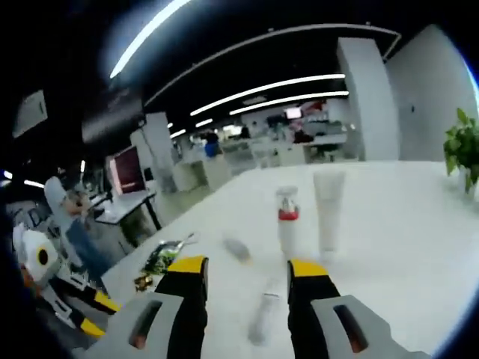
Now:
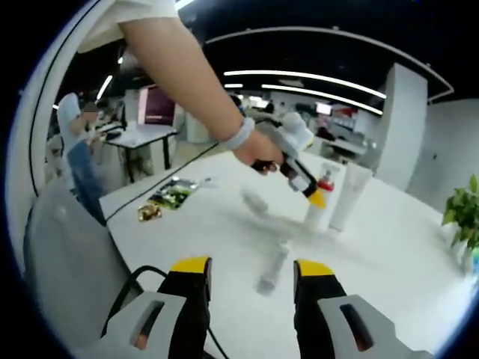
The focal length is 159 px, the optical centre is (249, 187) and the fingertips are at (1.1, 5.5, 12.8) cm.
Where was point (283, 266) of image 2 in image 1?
[272, 313]
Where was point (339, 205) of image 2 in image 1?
[322, 222]
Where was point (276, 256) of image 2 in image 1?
[265, 302]
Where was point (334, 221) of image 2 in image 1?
[323, 243]
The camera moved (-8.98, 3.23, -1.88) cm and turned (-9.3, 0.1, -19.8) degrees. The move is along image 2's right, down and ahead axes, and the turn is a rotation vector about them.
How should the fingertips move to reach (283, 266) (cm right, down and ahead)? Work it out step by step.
Same point in image 1: (272, 313)
Lens distortion: too large to triangulate
Depth by eye ≈ 26.6 cm
Right of the camera ≈ 6.4 cm
Down from the camera ≈ 14.9 cm
Offset = (right, down, depth) − fingertips = (6.4, 14.9, 26.6) − (1.1, 5.5, 12.8) = (5.3, 9.4, 13.8) cm
Between the fingers? no
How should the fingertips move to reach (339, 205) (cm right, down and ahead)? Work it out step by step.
Same point in image 1: (322, 222)
Lens distortion: too large to triangulate
Depth by eye ≈ 30.3 cm
Right of the camera ≈ 19.5 cm
Down from the camera ≈ 3.9 cm
Offset = (right, down, depth) − fingertips = (19.5, 3.9, 30.3) − (1.1, 5.5, 12.8) = (18.4, -1.6, 17.5) cm
Between the fingers? no
